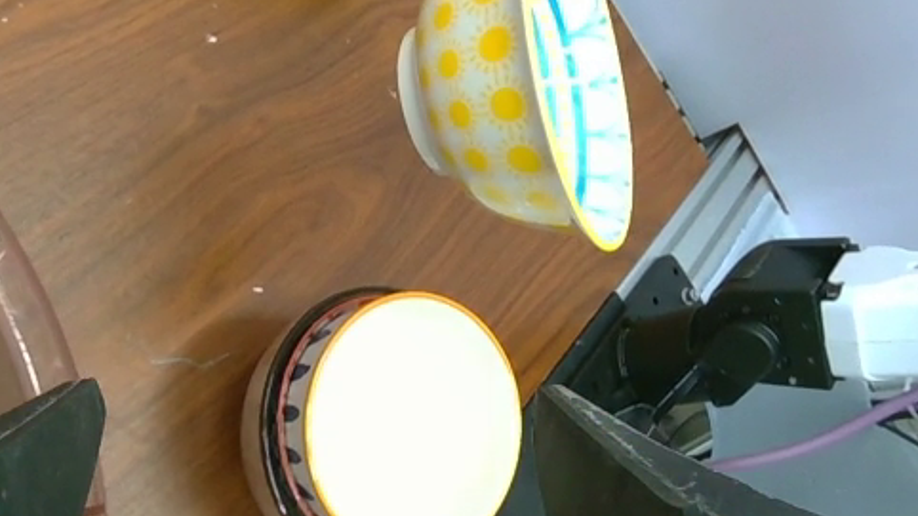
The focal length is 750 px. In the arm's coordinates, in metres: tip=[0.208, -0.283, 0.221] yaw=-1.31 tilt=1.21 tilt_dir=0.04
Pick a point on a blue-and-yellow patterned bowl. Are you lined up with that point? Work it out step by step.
Blue-and-yellow patterned bowl: at (509, 69)
Spot straight below the gripper: (83, 464)
Error right in the picture: about 0.050 m
Error up in the picture: about 0.088 m
Picture right, in the arm's axes = (cos(yaw), sin(yaw)) = (cos(-1.31), sin(-1.31)) = (0.258, -0.966)
Picture up, in the arm's axes = (-sin(yaw), cos(yaw)) = (0.966, 0.258)
Move = error right * picture right + error up * picture up = 0.050 * (0.258, -0.966) + 0.088 * (0.966, 0.258) = (0.098, -0.026) m
New position = tip + move = (0.208, -0.283) + (0.098, -0.026) = (0.306, -0.309) m
Distance to move = sqrt(0.098^2 + (-0.026)^2) = 0.101 m
Lined up (within 0.02 m)? 0.101 >= 0.02, so no
